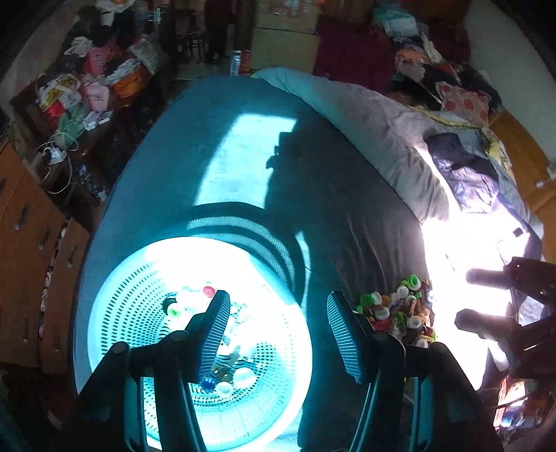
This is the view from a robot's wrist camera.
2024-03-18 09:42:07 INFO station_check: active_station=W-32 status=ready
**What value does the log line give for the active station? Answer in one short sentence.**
The active station is W-32.

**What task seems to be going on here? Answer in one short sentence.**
Small bottle-like items seem to be getting sorted between a pile and a basket.

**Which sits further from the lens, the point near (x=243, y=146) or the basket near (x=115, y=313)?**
The point near (x=243, y=146), by depth.

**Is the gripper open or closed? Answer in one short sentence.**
The gripper is open.

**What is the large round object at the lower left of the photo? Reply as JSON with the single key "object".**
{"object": "light blue perforated basket"}

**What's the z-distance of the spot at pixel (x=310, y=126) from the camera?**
28.7 inches from the camera.

